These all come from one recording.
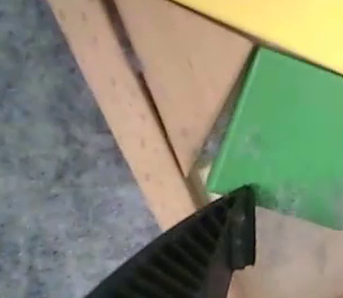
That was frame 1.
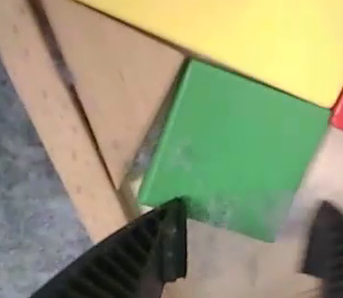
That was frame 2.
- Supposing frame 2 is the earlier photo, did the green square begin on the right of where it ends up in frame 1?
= no
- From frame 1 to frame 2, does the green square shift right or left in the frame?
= left
